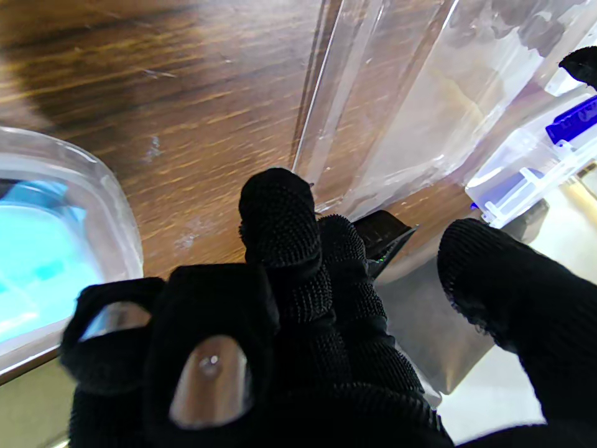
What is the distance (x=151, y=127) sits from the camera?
10.3cm

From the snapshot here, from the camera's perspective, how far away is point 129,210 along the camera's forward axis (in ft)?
0.406

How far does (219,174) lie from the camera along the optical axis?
0.143 meters

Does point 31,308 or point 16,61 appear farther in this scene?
point 31,308

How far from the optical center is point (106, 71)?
8.3 centimetres

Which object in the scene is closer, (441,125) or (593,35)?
(441,125)

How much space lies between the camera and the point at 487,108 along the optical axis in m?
0.286

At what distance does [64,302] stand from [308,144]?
12.7 cm

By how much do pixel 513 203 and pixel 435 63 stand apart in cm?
35.6

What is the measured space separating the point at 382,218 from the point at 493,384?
45.9 cm

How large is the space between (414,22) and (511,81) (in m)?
0.175

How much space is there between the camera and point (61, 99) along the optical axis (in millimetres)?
81

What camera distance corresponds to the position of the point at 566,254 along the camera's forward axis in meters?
0.786

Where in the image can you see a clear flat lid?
(411, 94)

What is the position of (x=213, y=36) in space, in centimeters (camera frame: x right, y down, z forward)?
(-2.4, -5.3, 9.4)

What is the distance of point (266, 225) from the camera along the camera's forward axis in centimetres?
7.4

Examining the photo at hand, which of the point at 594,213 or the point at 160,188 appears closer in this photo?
the point at 160,188

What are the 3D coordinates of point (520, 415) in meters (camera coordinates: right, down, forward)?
(0.351, 0.304, 0.554)
